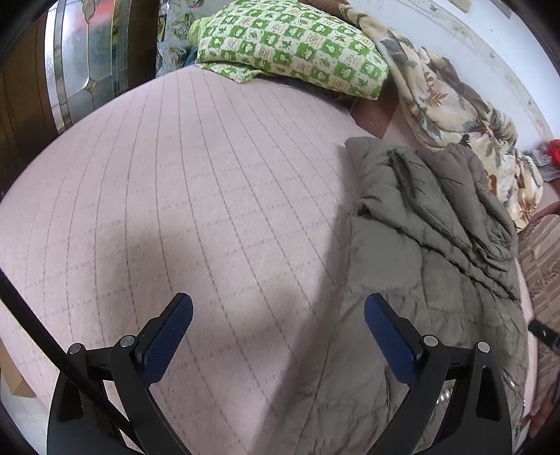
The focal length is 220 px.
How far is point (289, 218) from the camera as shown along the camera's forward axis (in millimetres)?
224

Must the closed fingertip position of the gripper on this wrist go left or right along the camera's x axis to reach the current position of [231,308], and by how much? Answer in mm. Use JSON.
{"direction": "left", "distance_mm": 36}

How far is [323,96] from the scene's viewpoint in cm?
48.4

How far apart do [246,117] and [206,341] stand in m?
0.343

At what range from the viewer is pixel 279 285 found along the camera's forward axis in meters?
0.178

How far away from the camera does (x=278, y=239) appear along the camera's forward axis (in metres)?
0.205

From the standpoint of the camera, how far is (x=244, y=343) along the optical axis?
14.1cm

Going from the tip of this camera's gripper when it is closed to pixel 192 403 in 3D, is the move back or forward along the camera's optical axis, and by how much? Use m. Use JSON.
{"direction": "back", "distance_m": 0.026}

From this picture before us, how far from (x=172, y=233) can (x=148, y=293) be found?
0.059 m

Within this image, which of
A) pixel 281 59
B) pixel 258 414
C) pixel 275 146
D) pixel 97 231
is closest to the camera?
pixel 258 414

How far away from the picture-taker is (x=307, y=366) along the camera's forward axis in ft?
0.436

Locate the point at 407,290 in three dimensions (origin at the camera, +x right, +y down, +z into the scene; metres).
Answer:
(0.122, 0.054, 0.174)

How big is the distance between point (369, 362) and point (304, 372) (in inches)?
1.92

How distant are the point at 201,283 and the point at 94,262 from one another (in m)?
0.104

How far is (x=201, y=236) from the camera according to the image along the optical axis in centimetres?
18.3

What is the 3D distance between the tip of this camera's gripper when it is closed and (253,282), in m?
0.047

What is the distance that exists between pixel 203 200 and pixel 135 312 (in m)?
0.127

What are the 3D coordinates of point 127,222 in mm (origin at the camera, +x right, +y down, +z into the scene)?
(-144, -11, 168)

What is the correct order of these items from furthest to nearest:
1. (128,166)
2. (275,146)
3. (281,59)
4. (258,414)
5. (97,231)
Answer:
(281,59) > (275,146) > (128,166) > (97,231) > (258,414)

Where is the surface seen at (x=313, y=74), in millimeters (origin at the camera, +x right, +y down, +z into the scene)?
(79, -368, 394)

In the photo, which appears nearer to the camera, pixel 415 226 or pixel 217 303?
pixel 217 303

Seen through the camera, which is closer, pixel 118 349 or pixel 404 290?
pixel 118 349

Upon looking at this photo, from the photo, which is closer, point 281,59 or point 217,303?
point 217,303

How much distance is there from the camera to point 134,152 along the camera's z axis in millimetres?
223

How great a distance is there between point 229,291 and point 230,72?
1.694 ft

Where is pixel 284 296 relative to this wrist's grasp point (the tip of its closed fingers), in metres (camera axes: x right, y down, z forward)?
(0.005, 0.017, 0.042)

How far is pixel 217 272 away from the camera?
0.169 m
